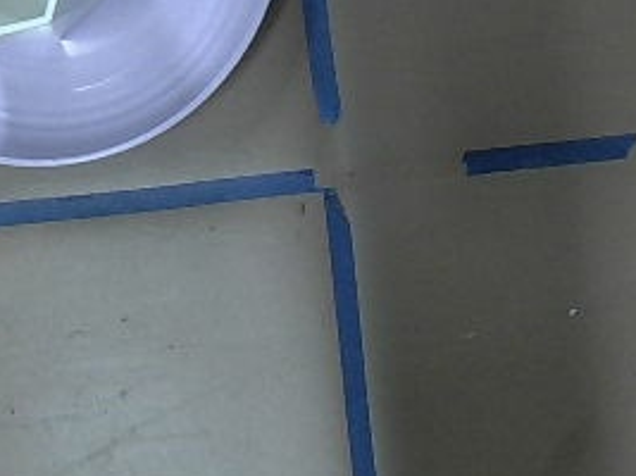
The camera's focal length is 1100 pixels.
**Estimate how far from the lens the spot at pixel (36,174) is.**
46.9 cm

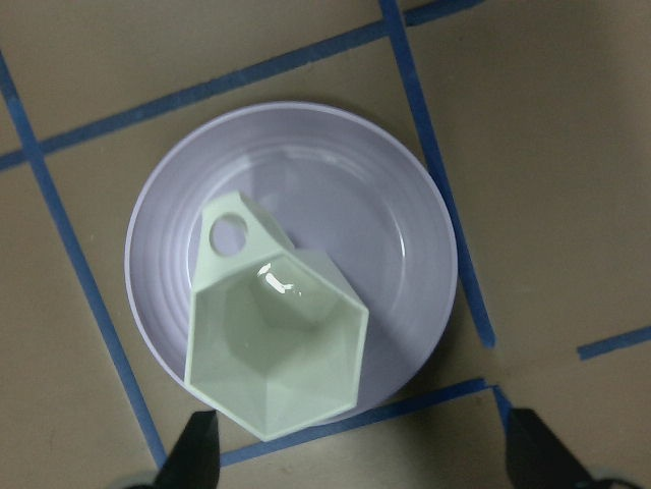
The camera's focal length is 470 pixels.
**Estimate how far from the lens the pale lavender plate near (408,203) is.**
28.8 cm

